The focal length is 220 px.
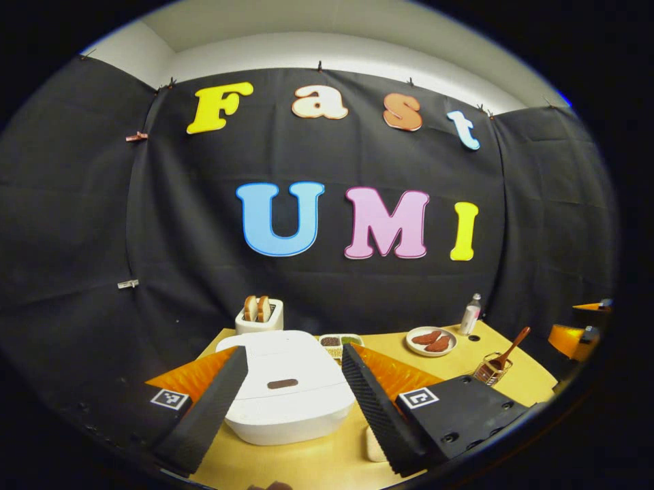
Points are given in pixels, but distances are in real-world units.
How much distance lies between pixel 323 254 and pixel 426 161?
631mm

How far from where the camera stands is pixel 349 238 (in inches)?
31.63

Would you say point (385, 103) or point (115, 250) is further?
point (385, 103)

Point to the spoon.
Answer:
[510, 347]

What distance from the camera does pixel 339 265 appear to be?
80.9 centimetres

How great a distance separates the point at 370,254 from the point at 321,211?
25.9cm

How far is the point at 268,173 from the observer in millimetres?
743

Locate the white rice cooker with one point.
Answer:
(289, 398)

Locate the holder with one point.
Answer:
[490, 371]

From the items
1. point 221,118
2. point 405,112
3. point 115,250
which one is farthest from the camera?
point 405,112

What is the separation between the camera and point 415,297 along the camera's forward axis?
0.85m

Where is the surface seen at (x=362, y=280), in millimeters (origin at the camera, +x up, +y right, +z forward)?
(-152, 138, 822)

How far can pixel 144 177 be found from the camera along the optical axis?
63.5 cm

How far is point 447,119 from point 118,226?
159.5 centimetres

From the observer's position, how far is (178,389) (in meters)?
0.06

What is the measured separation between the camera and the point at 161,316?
0.70 meters

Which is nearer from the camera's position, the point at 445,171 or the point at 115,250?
the point at 115,250

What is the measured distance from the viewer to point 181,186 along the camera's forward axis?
0.69 m

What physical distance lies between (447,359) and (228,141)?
1.21m

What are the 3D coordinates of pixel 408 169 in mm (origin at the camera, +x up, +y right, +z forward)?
(347, 342, 797)
